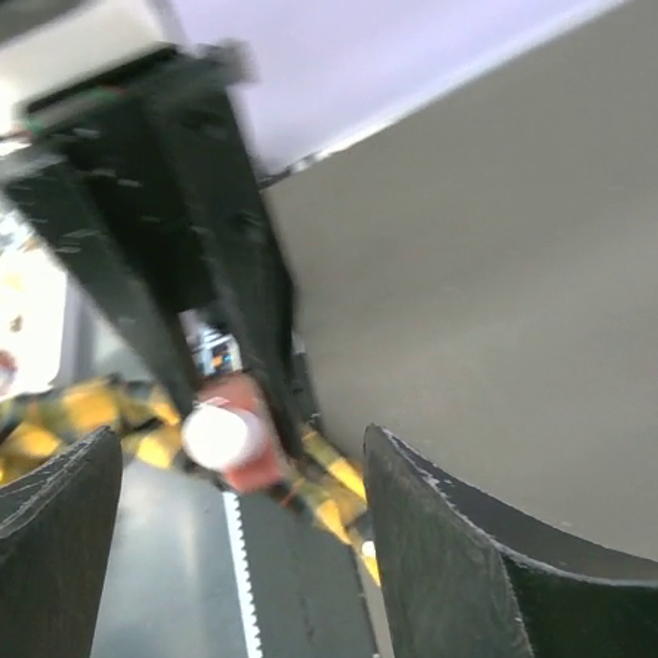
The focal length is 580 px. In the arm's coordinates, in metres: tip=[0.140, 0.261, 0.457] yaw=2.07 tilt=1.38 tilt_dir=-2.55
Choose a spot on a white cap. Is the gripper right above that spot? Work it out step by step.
White cap: at (222, 439)
Going straight down, the gripper lands at: (463, 597)
Gap right in the image ≈ -0.010 m
Gap up in the image ≈ 0.003 m
Image right, in the arm's axes = (cos(yaw), sin(yaw)) = (cos(2.07), sin(2.07)) = (-0.479, 0.878)
Image up, in the arm's axes = (-sin(yaw), cos(yaw)) = (-0.878, -0.479)
Move = gap right × image right + gap up × image up = -0.010 × (-0.479, 0.878) + 0.003 × (-0.878, -0.479) = (0.002, -0.010) m
New position = tip + move = (0.140, 0.261) + (0.002, -0.010) = (0.142, 0.251) m
Length of the move = √(0.002² + (-0.010)²) = 0.010 m
Lined up (within 0.02 m)? 0.010 < 0.02, so yes
